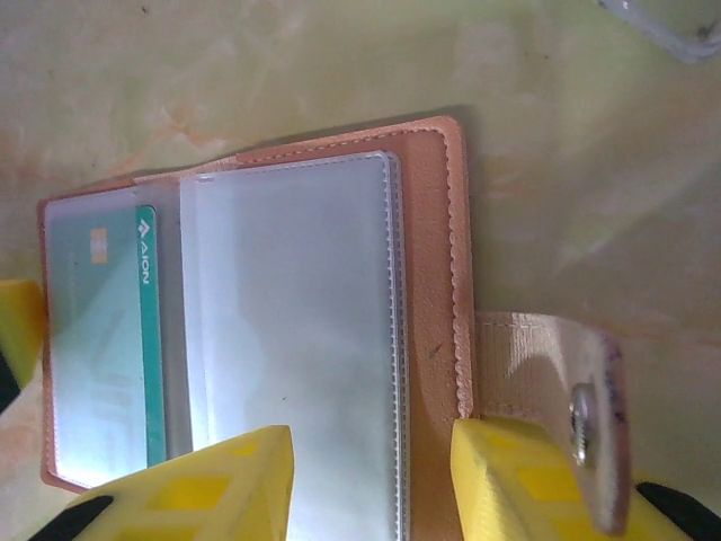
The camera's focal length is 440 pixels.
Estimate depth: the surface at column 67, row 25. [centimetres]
Approximately 15.6 centimetres.
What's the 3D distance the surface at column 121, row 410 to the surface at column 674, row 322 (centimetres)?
approx 14.6 centimetres
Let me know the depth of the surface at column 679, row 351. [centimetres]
It's about 7.8 centimetres away.
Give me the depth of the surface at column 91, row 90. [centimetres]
About 15.1 centimetres.
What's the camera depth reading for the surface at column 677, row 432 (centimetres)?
7.9 centimetres or so.
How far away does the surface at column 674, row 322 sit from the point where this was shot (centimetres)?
Somewhere near 7.8 centimetres.
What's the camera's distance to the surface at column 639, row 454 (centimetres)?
That's 8.1 centimetres.
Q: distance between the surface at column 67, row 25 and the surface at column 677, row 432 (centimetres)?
Around 21.6 centimetres, point to point.
